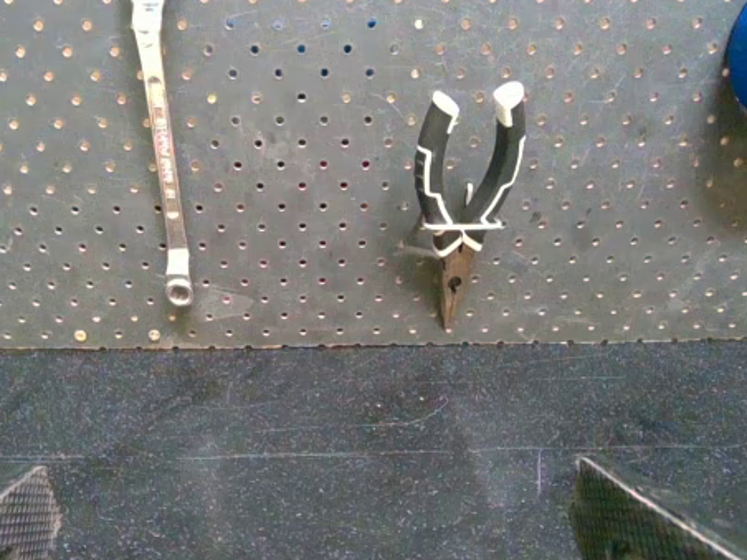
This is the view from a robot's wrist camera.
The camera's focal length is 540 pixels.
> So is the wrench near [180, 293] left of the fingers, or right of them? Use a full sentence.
With respect to the fingers, the wrench near [180, 293] is located on the left.
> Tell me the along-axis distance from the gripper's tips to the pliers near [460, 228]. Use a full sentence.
To be level with the pliers near [460, 228], the gripper must still advance 22.9 centimeters.
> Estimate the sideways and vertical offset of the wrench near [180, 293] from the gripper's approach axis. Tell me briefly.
Go 9.7 centimeters to the left and 8.6 centimeters down.
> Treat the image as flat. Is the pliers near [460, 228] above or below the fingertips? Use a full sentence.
The pliers near [460, 228] appears above the fingertips in the image.
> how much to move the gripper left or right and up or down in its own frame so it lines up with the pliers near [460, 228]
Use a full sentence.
The gripper should go 7.8 centimeters to the right and 2.8 centimeters down.
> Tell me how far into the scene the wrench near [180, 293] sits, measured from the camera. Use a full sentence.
The distance from the camera to the wrench near [180, 293] is 36.4 centimeters.
